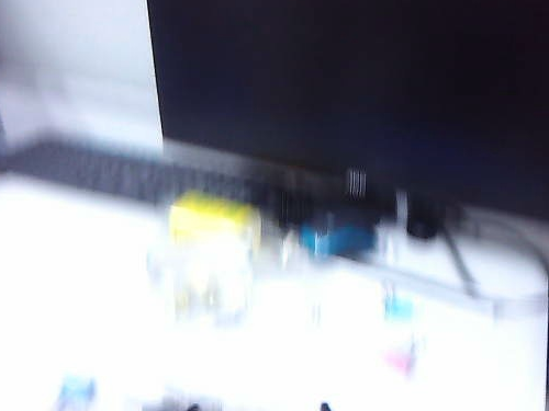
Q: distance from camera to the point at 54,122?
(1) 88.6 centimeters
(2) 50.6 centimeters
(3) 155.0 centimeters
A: 1
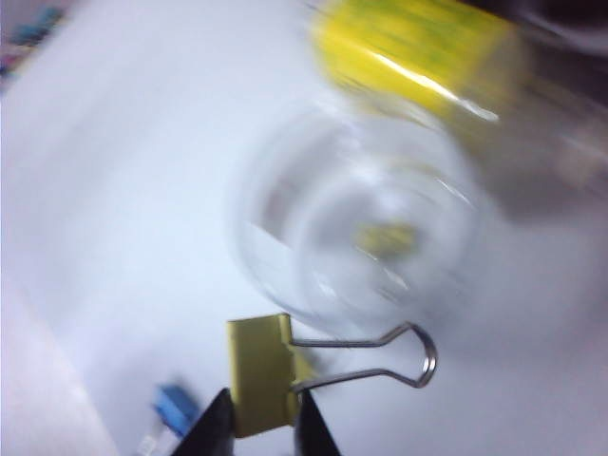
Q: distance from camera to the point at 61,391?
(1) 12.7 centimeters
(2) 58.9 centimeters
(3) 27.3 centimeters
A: 3
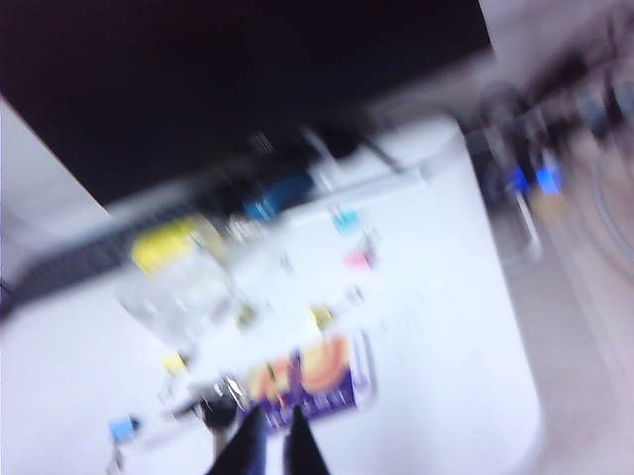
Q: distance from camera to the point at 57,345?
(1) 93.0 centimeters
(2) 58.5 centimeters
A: 2
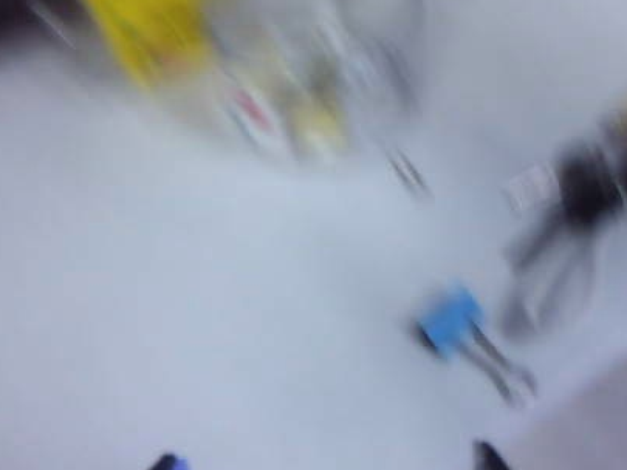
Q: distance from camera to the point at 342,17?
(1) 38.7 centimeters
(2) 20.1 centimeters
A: 1
